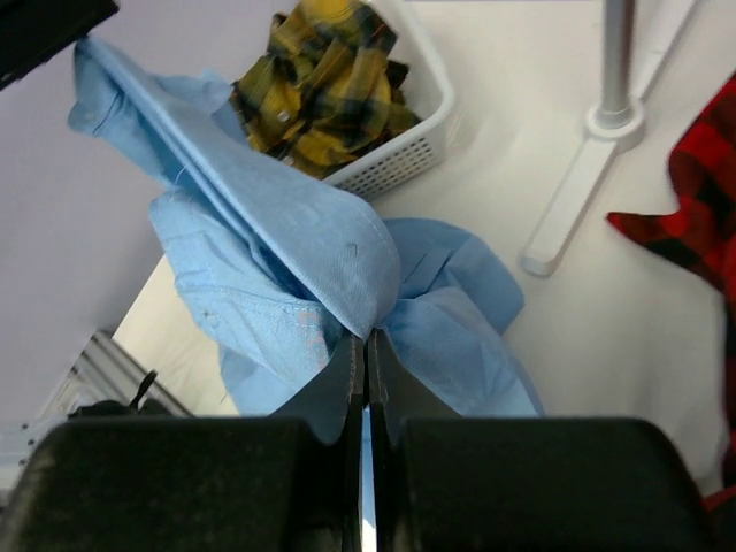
| pixel (x=564, y=304) distance from the light blue shirt at (x=299, y=230) | 35.6 cm |
| the light blue shirt at (x=299, y=230) range from camera | 15.4 cm |
| pixel (x=312, y=78)/pixel (x=564, y=304) farther from lens | pixel (x=312, y=78) |
| pixel (x=668, y=206)-pixel (x=54, y=204) closer to camera | pixel (x=668, y=206) |
| camera-to-pixel (x=564, y=29) distance | 56.4 cm |
